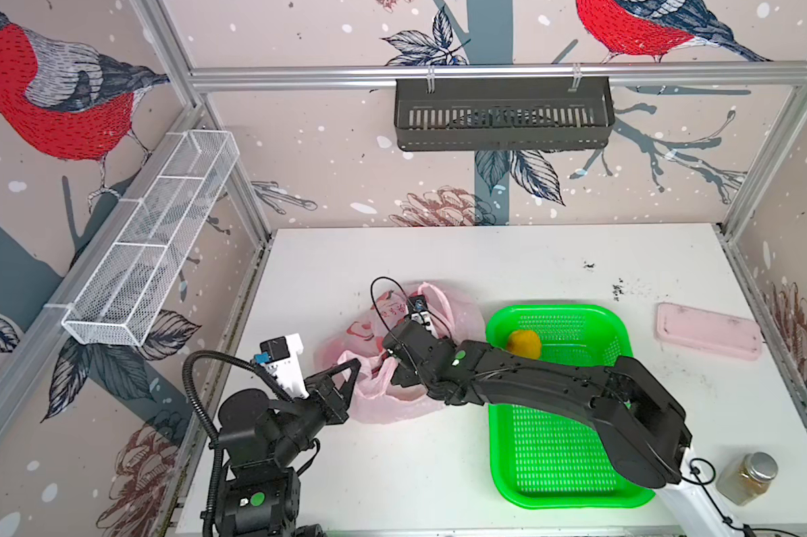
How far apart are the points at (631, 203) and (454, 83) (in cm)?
55.1
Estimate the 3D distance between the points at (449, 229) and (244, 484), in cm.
81.8
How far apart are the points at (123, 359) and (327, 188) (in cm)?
57.1
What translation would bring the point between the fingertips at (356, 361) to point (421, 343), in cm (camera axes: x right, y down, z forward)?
10.6, -3.7, -5.6
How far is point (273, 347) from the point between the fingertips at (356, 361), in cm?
13.6
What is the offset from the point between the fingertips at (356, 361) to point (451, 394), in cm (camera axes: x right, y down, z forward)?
15.0, 2.6, -9.8
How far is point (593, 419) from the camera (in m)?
0.521
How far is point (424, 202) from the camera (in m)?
1.243
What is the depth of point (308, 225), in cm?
129.1
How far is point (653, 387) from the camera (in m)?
0.564
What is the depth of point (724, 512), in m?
0.623
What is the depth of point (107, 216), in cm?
76.2
